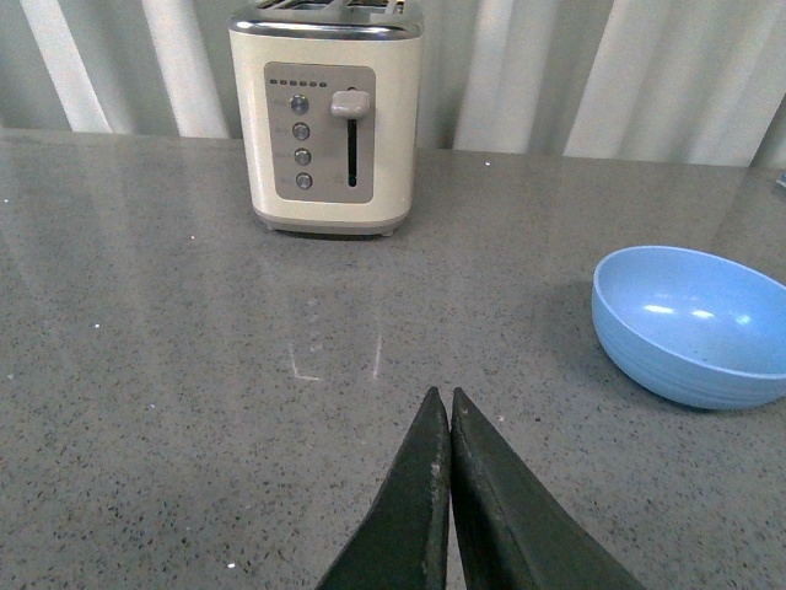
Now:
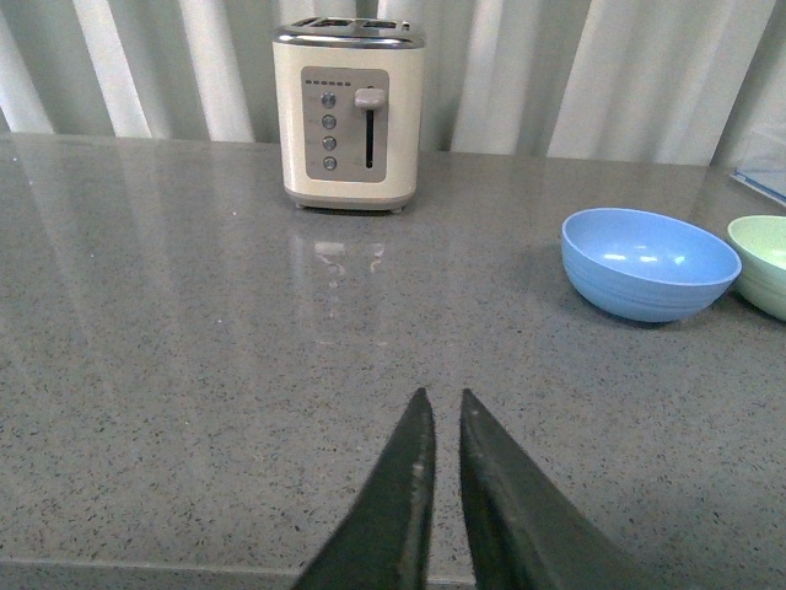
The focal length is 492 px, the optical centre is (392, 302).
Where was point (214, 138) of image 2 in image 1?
[182, 132]
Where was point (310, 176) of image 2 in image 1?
[281, 195]
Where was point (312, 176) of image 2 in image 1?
[284, 195]
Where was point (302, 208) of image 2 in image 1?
[274, 231]
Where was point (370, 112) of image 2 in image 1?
[351, 120]
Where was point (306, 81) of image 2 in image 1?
[271, 81]
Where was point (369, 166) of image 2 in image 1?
[352, 184]
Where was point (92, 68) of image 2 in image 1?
[39, 51]
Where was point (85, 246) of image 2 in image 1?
[3, 285]
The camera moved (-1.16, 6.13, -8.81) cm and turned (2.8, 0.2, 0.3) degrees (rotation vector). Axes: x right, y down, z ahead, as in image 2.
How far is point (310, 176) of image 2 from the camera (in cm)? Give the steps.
In image 1: (281, 195)
Lens distortion: small
Without the rotation = (281, 195) rotated by (-2.8, -0.2, -0.3) degrees = (280, 220)
Disparity in y = 220 − 176 = 44 px
Pixels from centre = 220 − 302 = -82 px
Depth = (focal length × move down − pixels from centre × move ahead) / disparity = (492 × 6.13 − (-82) × (-8.81)) / 44 = (3015.96 − 722.42) / 44 = 2293.54 / 44 = 52.1 cm
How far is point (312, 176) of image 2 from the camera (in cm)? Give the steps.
In image 1: (284, 195)
Lens distortion: small
Without the rotation = (284, 195) rotated by (-2.8, -0.2, -0.3) degrees = (283, 220)
Disparity in y = 220 − 176 = 44 px
Pixels from centre = 220 − 302 = -82 px
Depth = (focal length × move down − pixels from centre × move ahead) / disparity = (492 × 6.13 − (-82) × (-8.81)) / 44 = (3015.96 − 722.42) / 44 = 2293.54 / 44 = 52.1 cm
